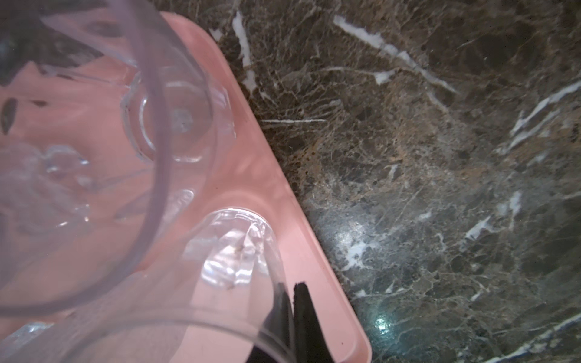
**I'd like to know which is nearer the camera: the surface at (234,50) or the surface at (237,352).**
Between the surface at (234,50) and the surface at (237,352), the one more in the foreground is the surface at (234,50).

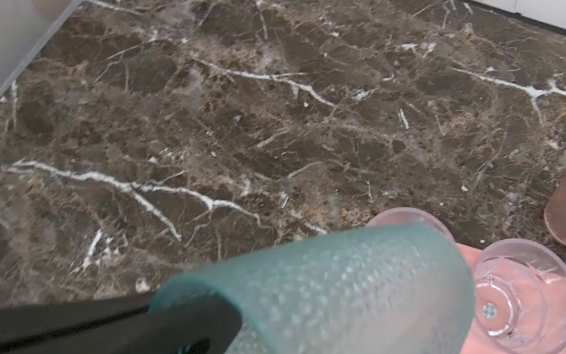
**I'd like to know which is nearer the camera: the surface at (411,178) or the surface at (271,117).**
Between the surface at (411,178) and the surface at (271,117), the one more in the foreground is the surface at (411,178).

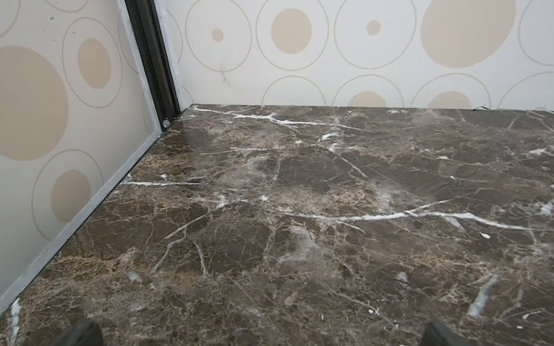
**I'd like to know which is nearer the camera: the surface at (323,72) or the surface at (98,263).**
Between the surface at (323,72) and the surface at (98,263), the one more in the foreground is the surface at (98,263).

